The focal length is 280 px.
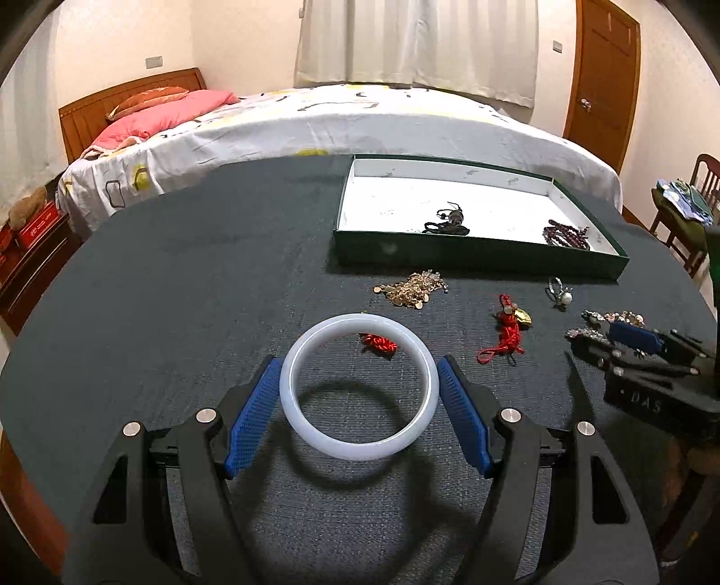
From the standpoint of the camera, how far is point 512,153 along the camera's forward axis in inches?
19.67

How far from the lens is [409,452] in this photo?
5.08 inches

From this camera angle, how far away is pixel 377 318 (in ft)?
0.43

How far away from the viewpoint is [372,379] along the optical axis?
16.2cm

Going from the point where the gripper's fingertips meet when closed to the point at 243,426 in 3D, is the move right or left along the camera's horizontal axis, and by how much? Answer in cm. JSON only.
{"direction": "left", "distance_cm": 3.5}

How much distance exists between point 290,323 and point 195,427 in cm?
13.0

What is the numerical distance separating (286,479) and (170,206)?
16.53 inches

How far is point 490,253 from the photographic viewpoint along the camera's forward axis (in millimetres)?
215

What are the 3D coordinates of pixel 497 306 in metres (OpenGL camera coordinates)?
(0.109, -0.013, -0.203)

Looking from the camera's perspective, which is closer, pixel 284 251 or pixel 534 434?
pixel 534 434

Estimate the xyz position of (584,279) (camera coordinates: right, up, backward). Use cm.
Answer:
(24.0, 1.2, -22.6)

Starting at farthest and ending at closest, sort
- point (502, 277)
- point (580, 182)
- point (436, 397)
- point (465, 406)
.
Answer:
point (580, 182) → point (502, 277) → point (436, 397) → point (465, 406)

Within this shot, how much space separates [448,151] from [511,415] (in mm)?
580

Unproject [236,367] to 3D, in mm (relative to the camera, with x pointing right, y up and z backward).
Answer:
(-81, -51, -165)

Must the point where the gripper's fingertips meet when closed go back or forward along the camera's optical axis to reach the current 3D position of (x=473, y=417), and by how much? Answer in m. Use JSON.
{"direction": "back", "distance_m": 0.056}

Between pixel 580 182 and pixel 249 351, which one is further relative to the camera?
pixel 580 182

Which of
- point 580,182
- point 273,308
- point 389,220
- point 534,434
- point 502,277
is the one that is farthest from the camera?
point 580,182

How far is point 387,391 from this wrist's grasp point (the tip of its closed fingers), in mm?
39

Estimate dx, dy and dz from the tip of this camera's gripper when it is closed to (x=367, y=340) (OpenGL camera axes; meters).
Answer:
(0.005, 0.003, -0.048)

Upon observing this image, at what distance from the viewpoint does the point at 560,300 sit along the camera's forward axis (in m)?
0.20

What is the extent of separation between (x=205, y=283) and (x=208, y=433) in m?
0.19

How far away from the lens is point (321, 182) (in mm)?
372

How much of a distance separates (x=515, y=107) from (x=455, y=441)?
2.23m

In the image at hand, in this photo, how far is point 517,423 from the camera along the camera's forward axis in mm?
67

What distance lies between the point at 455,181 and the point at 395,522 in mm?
408

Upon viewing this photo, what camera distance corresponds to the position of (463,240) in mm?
209

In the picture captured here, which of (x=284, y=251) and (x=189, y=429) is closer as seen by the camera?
(x=189, y=429)
